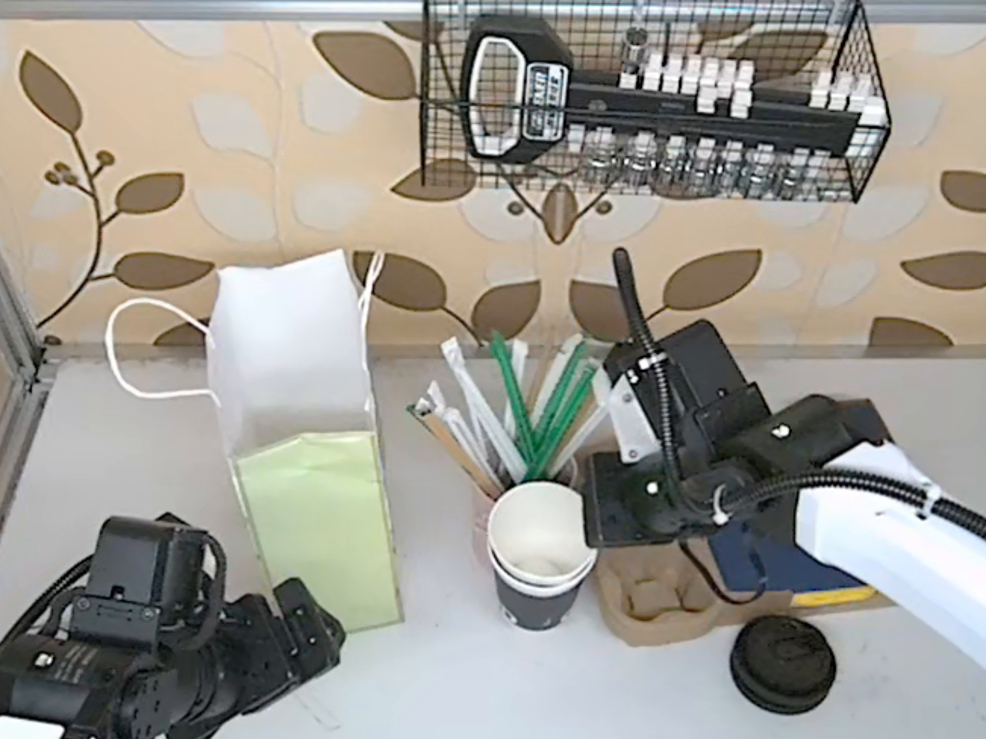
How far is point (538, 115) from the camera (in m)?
0.868
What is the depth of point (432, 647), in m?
1.023
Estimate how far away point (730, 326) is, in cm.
122.6
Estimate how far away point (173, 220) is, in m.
1.129
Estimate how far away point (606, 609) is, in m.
0.964
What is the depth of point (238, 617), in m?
0.724
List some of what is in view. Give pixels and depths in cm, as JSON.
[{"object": "black plastic cup lid", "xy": [780, 664], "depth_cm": 96.3}, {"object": "black tool in basket", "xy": [523, 102], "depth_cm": 86.1}]
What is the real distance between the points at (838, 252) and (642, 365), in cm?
57.7
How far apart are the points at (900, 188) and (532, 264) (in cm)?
37.2
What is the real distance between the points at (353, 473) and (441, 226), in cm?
38.7
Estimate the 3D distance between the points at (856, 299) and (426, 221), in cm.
47.5
